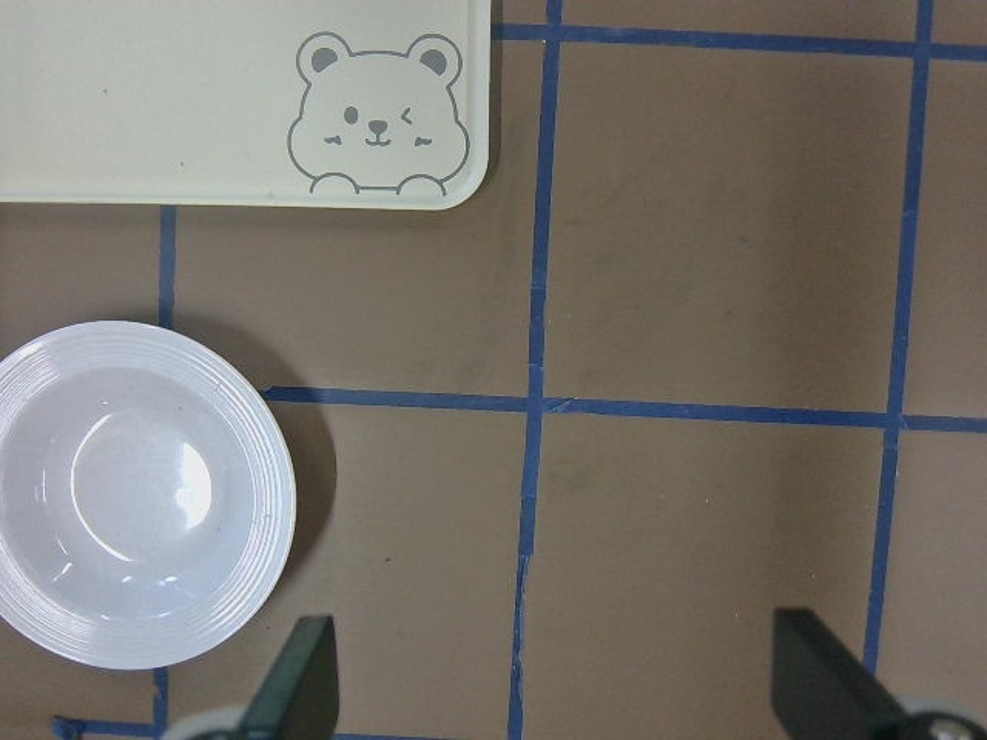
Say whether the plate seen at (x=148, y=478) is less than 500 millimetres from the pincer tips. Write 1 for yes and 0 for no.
1
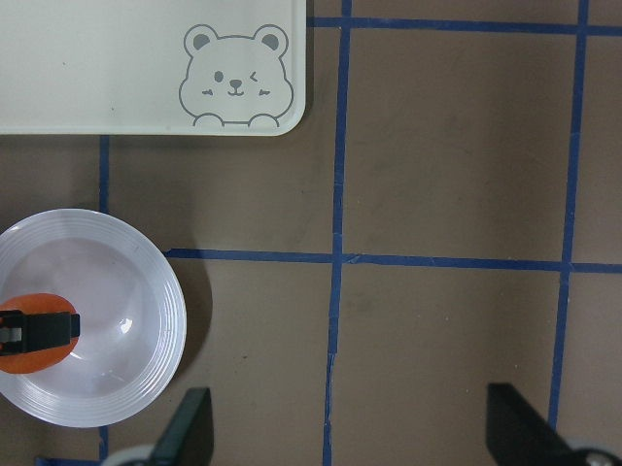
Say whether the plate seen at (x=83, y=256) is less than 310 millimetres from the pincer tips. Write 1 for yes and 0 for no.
0
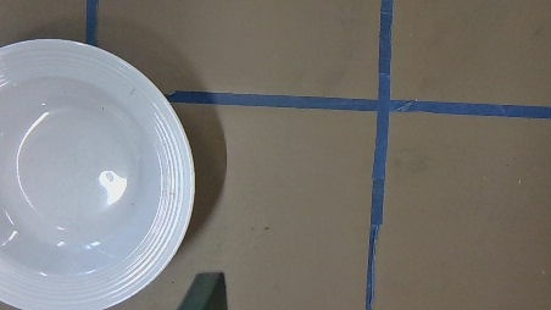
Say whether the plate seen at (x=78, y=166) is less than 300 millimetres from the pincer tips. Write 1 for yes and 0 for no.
0
